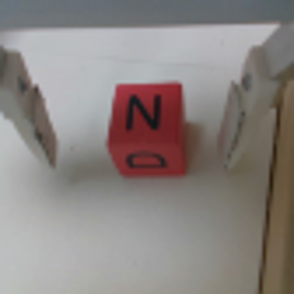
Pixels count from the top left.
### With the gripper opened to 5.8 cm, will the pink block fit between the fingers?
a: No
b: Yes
b

